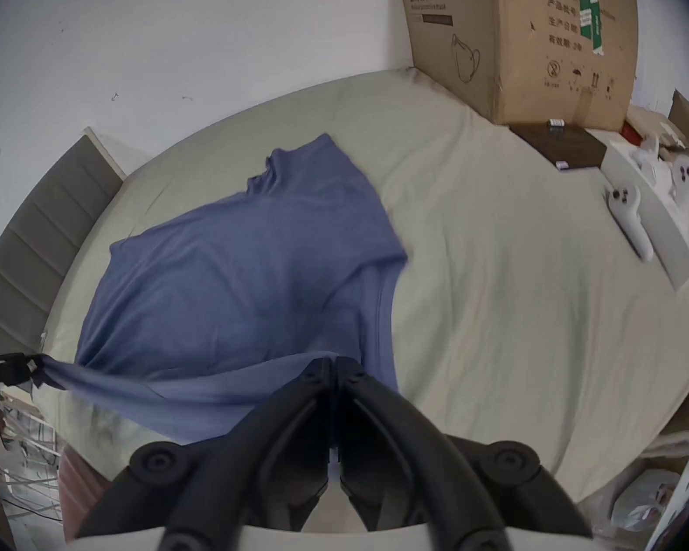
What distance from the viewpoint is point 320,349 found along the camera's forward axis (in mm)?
233

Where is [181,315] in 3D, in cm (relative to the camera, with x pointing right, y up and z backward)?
(-23.1, -6.1, -30.0)

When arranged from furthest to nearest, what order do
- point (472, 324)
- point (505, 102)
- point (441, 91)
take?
point (441, 91) → point (505, 102) → point (472, 324)

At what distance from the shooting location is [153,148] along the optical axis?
0.85 m

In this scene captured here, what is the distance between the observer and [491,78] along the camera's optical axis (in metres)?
0.33

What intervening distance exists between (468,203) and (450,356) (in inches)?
7.90

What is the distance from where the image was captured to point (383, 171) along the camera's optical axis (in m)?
0.36

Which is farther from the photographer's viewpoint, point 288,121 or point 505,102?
point 288,121

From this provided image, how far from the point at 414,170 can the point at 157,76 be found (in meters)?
1.09

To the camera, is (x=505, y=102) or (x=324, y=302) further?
(x=505, y=102)

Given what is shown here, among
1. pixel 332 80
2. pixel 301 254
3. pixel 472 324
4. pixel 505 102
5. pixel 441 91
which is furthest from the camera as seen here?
pixel 332 80

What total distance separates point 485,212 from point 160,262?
1.742ft

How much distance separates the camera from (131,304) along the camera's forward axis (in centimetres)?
33.7

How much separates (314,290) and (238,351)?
0.11 meters

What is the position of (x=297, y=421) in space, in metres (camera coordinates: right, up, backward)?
(-0.014, -0.046, -0.068)

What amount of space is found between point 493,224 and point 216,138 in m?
0.84

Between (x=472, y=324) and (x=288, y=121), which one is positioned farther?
(x=288, y=121)

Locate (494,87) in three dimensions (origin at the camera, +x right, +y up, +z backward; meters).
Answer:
(0.308, 0.366, -0.338)

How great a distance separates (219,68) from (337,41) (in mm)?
457

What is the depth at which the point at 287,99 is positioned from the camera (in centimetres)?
71.7

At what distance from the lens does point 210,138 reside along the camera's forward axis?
27.49 inches

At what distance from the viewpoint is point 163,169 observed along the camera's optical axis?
2.245 ft

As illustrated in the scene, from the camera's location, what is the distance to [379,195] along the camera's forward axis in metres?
0.34
